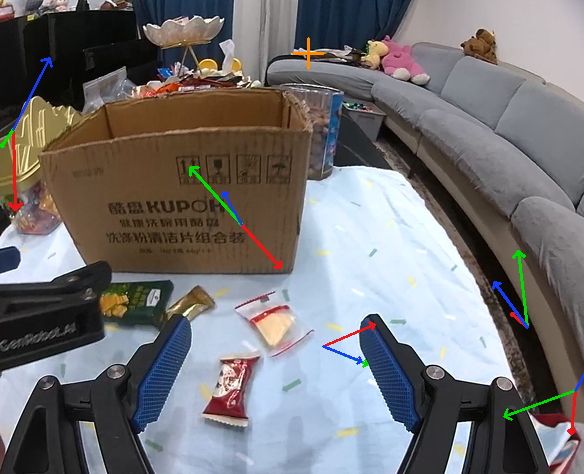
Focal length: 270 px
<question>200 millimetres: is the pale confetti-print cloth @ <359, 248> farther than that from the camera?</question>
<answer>Yep</answer>
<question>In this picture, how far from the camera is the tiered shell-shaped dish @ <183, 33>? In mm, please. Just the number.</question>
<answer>421</answer>
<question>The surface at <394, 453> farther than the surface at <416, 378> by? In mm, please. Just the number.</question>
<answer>71</answer>
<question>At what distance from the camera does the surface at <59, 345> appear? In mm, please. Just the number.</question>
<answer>67</answer>
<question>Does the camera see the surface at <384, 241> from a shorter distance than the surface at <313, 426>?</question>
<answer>Nope</answer>
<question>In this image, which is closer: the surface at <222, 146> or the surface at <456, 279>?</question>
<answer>surface at <222, 146></answer>
